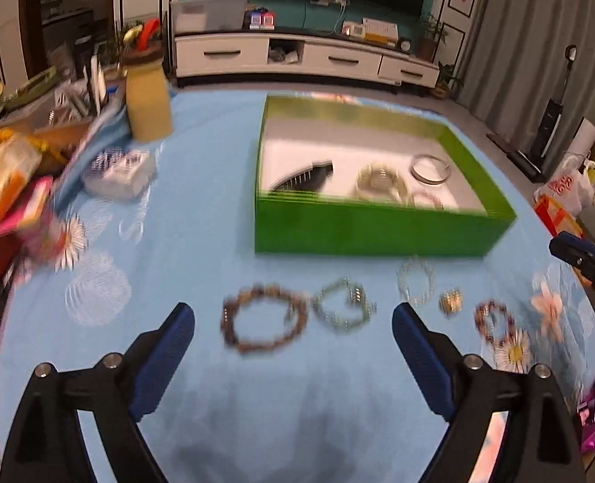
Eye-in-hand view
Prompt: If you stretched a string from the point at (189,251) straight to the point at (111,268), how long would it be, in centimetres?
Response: I'd say 8.0cm.

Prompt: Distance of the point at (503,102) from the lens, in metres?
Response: It's 1.693m away.

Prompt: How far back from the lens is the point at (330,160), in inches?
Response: About 14.0in.

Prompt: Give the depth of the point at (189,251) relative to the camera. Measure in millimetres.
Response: 239mm or so.

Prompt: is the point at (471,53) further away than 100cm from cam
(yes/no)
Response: yes

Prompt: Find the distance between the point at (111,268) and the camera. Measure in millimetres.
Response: The point at (111,268) sits about 212mm away.

